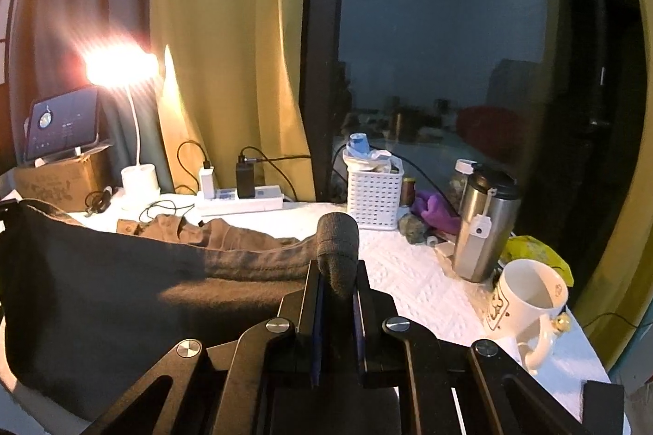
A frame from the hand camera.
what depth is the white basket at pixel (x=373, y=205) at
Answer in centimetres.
51 cm.
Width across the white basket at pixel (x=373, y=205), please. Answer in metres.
0.09 m.
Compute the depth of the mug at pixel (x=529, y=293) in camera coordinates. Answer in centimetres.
31 cm.
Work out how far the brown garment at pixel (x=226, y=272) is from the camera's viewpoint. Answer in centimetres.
15 cm.
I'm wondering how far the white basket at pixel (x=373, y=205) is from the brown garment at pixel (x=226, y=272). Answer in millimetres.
384 mm.
